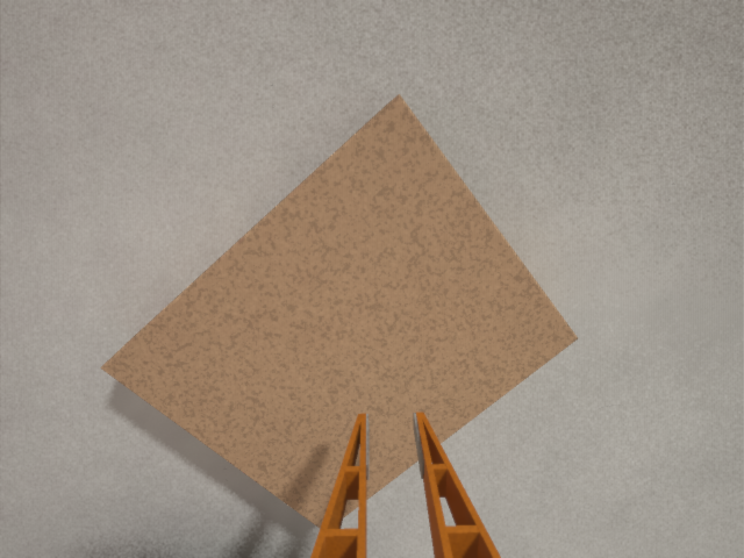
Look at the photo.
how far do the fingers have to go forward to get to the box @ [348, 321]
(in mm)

~23 mm

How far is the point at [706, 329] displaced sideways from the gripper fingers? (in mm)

Right by 154 mm

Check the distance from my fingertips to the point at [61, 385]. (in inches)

~5.3 in

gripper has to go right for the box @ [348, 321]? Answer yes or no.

No

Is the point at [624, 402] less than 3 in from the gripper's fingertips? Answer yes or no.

No

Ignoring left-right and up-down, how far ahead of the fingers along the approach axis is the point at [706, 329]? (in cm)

~6.4 cm

